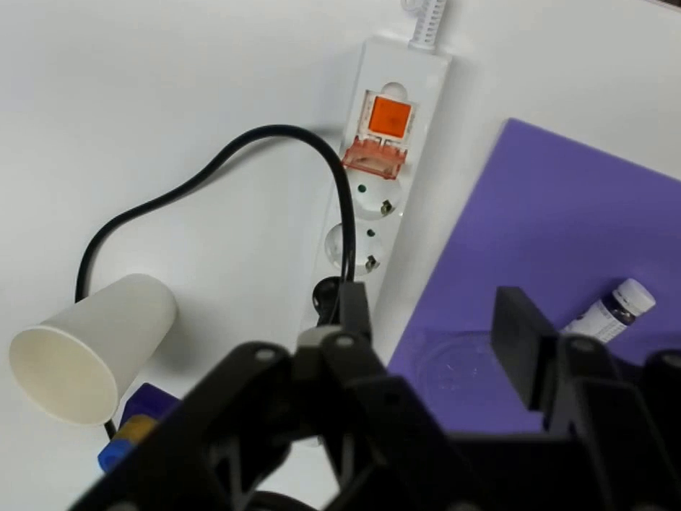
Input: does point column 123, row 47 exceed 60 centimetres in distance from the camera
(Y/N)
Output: N
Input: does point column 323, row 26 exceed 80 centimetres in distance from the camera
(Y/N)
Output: N
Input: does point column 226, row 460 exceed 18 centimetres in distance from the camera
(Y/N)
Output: N
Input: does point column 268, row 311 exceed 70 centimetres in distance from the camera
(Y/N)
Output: N
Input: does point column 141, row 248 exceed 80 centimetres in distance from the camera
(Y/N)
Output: N
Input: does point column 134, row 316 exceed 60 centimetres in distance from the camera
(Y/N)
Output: N
